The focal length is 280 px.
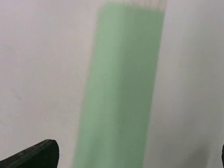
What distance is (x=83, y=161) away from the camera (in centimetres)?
23.8

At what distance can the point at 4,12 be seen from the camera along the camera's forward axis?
10.06 inches

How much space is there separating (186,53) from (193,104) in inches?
1.72

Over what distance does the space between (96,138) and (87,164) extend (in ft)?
0.081

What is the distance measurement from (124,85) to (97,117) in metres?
0.036

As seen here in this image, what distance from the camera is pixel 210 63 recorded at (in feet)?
0.753

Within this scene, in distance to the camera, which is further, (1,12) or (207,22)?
(1,12)

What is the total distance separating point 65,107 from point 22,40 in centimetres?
6.7

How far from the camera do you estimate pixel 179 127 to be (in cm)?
22.9

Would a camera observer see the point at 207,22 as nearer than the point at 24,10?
Yes

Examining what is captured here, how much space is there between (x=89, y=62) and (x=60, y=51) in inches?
1.07

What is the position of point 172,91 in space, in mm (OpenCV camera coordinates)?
(52, 7, 232)

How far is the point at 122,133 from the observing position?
23.5cm

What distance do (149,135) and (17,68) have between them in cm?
12.7

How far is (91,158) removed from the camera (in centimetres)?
23.7

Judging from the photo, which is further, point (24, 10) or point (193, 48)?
point (24, 10)

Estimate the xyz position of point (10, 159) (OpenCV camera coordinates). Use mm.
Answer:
(-41, 31, 117)

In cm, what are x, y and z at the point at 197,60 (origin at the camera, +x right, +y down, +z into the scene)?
(7.3, -2.1, 23.1)

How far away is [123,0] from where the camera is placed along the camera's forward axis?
243 millimetres

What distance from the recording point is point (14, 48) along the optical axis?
25.2cm

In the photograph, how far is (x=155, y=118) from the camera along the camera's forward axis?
0.232 meters
